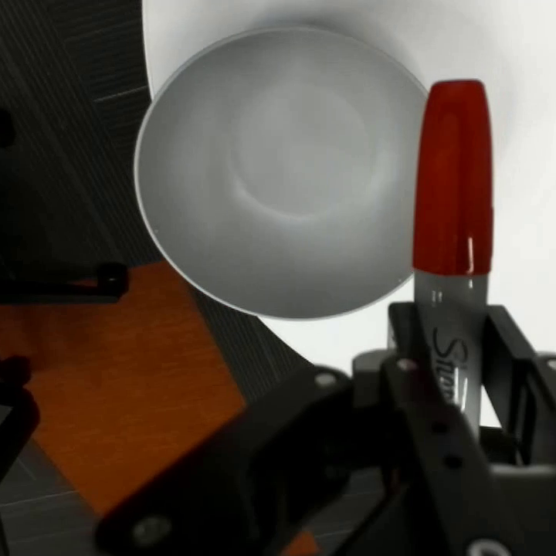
Question: Please compare the grey bowl and the red cap and say which is nearer to the camera.
A) the red cap
B) the grey bowl
Answer: A)

Question: I'd like to know the width of the red cap.
Answer: 0.8 in

Question: What's the end-to-end length of the red cap?
A) 0.7 in
B) 3.3 in
C) 1.2 in
D) 2.0 in
Answer: D)

